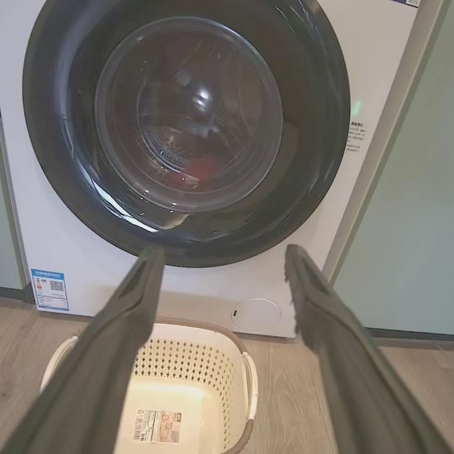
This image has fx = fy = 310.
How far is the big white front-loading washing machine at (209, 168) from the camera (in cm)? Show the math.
Real size: about 60.9 cm
Edge pixels: (7, 168), (359, 168)
Apparent size = 359 - 7 = 352 px
Distance from the camera = focal length * real size / apparent size = 310 * 60.9 / 352 = 53.6 cm
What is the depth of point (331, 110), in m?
0.46
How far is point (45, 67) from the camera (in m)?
0.43
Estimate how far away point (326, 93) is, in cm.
44.6
